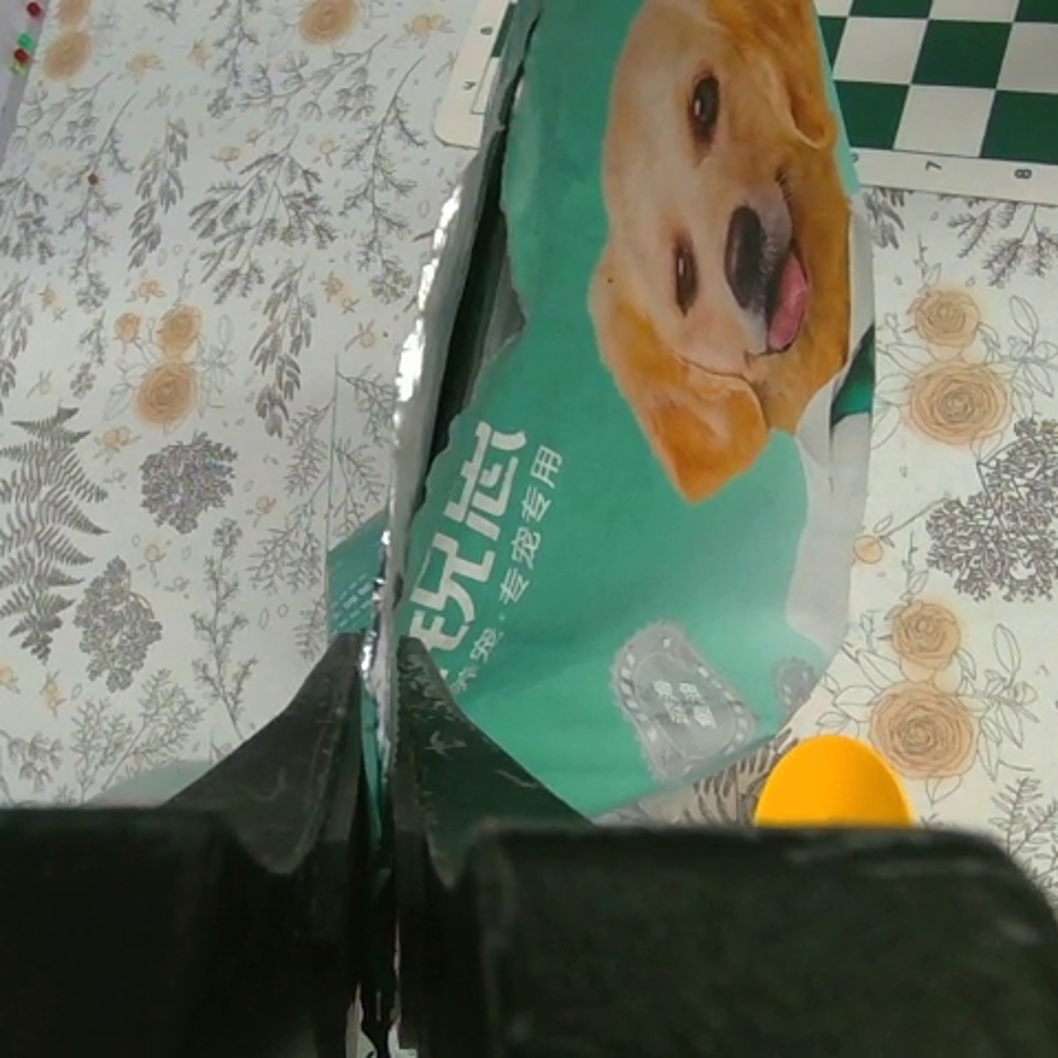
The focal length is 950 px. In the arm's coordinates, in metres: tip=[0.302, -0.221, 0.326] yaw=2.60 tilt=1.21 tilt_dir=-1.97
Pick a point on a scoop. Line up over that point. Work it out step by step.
Scoop: pixel (832, 787)
Where the gripper would land: (622, 780)
Offset right in the picture ≈ 0.084 m
Offset up in the picture ≈ -0.007 m
Picture right, in the arm's axes = (cos(yaw), sin(yaw)) = (cos(2.60), sin(2.60)) = (-0.857, 0.516)
Picture up, in the arm's axes = (-sin(yaw), cos(yaw)) = (-0.516, -0.857)
Move = offset right × picture right + offset up × picture up = 0.084 × (-0.857, 0.516) + (-0.007) × (-0.516, -0.857) = (-0.068, 0.049) m
Target = tip + move = (0.302, -0.221) + (-0.068, 0.049) = (0.234, -0.172) m
Length of the move = √((-0.068)² + 0.049²) = 0.084 m
Lined up before moving (within 0.02 m)? 0.084 ≥ 0.02, so no
